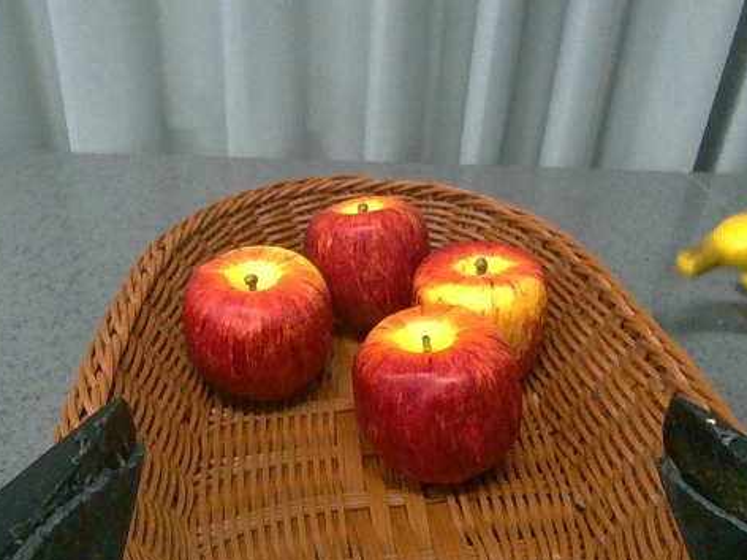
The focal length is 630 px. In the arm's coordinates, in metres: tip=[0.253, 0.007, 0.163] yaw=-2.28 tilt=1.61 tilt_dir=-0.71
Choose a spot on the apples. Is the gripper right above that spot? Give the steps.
Apples: at (436, 393)
Where the gripper would land: below the picture
Offset right in the picture ≈ 0.032 m
Offset up in the picture ≈ 0.110 m
Picture right, in the arm's axes = (cos(yaw), sin(yaw)) = (cos(-2.28), sin(-2.28)) = (-0.651, -0.759)
Picture up, in the arm's axes = (-sin(yaw), cos(yaw)) = (0.759, -0.651)
Move = offset right * picture right + offset up * picture up = 0.032 * (-0.651, -0.759) + 0.110 * (0.759, -0.651) = (0.063, -0.096) m
Target = tip + move = (0.253, 0.007) + (0.063, -0.096) = (0.316, -0.089) m
Distance to move = sqrt(0.063^2 + (-0.096)^2) = 0.115 m
Lined up (within 0.02 m)? 0.115 >= 0.02, so no
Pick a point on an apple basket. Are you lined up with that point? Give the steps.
Apple basket: at (144, 298)
Where the gripper would land: below the picture
Offset right in the picture ≈ -0.095 m
Offset up in the picture ≈ 0.178 m
Picture right, in the arm's axes = (cos(yaw), sin(yaw)) = (cos(-2.28), sin(-2.28)) = (-0.651, -0.759)
Picture up, in the arm's axes = (-sin(yaw), cos(yaw)) = (0.759, -0.651)
Move = offset right * picture right + offset up * picture up = -0.095 * (-0.651, -0.759) + 0.178 * (0.759, -0.651) = (0.197, -0.044) m
Target = tip + move = (0.253, 0.007) + (0.197, -0.044) = (0.450, -0.037) m
Distance to move = sqrt(0.197^2 + (-0.044)^2) = 0.202 m
Lined up (within 0.02 m)? 0.202 >= 0.02, so no
